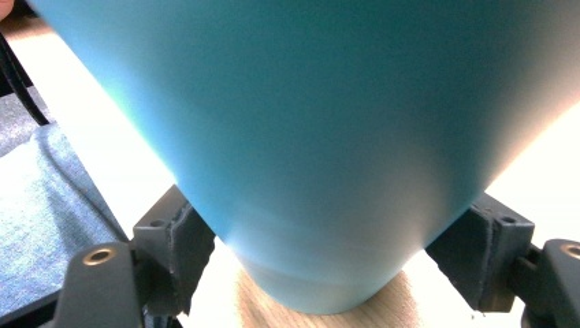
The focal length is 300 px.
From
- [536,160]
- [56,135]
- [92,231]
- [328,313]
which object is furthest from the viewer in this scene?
[56,135]

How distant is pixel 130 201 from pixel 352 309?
10.5 cm

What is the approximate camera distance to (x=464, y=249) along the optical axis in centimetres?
7.4

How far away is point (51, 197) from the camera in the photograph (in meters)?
0.240

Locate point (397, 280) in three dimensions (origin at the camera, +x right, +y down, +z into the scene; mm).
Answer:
(39, 43, 108)

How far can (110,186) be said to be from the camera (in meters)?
0.141

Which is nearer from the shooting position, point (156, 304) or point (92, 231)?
point (156, 304)

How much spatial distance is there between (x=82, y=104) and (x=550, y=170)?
0.255m

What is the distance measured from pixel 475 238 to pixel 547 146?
0.373ft

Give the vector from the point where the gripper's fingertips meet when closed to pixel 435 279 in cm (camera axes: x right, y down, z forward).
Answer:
(4.4, 3.6, -0.5)

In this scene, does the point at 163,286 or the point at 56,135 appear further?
the point at 56,135

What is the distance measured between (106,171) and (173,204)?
0.094 m

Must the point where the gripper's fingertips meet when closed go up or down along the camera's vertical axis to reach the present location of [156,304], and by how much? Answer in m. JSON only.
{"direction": "down", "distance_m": 0.026}

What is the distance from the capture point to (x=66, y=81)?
0.653 ft

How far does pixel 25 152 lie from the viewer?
260mm

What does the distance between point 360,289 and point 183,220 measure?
46 millimetres

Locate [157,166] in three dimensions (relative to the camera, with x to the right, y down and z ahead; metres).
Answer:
(-0.066, 0.001, 0.148)

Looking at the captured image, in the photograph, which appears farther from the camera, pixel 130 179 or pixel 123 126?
pixel 123 126

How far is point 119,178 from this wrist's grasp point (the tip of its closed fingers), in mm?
96

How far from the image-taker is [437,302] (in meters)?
0.102

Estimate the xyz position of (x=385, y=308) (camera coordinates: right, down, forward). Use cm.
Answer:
(3.3, 5.0, 10.2)

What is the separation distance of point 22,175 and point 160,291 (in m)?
0.261

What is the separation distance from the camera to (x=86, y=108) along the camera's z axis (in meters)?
0.179

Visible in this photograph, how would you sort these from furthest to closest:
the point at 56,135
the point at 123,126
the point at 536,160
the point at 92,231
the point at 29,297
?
the point at 56,135 > the point at 92,231 > the point at 29,297 > the point at 123,126 > the point at 536,160

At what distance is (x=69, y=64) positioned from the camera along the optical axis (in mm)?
213

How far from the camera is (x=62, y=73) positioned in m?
0.206

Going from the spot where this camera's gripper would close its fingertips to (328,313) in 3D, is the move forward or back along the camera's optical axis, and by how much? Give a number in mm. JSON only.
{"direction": "back", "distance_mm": 22}
